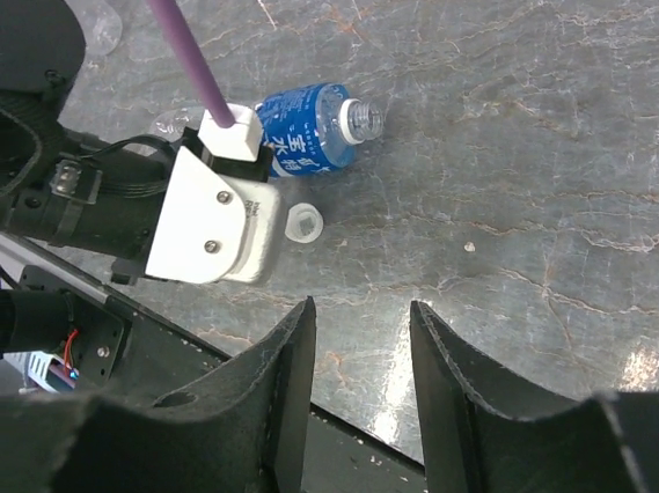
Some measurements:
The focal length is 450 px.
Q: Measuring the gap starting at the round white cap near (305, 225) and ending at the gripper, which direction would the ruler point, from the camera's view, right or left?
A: right
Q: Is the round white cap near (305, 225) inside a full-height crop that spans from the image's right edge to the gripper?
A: no
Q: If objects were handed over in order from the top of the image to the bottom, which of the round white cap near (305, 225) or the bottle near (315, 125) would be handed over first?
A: the bottle
